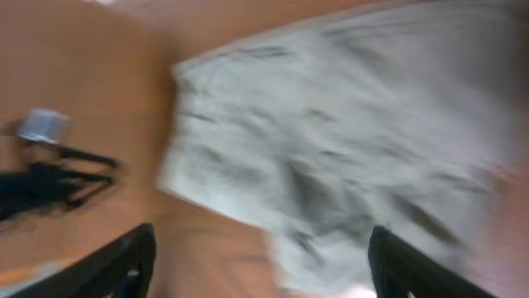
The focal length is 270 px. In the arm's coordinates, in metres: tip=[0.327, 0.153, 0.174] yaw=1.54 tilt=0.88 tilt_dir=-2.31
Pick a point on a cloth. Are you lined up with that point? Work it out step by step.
Cloth: pixel (348, 117)
Going straight down, the gripper lands at: (405, 205)
Error right in the picture ≈ -0.050 m
Error up in the picture ≈ 0.083 m
Picture right, in the arm's axes = (cos(yaw), sin(yaw)) = (cos(1.54), sin(1.54)) = (0.031, 1.000)
Picture up, in the arm's axes = (-sin(yaw), cos(yaw)) = (-1.000, 0.031)
Move = error right × picture right + error up × picture up = -0.050 × (0.031, 1.000) + 0.083 × (-1.000, 0.031) = (-0.085, -0.047) m
Goal = tip + move = (0.327, 0.153) + (-0.085, -0.047) = (0.242, 0.106) m
Length of the move = √((-0.085)² + (-0.047)²) = 0.097 m
Lined up (within 0.02 m)? 0.097 ≥ 0.02, so no
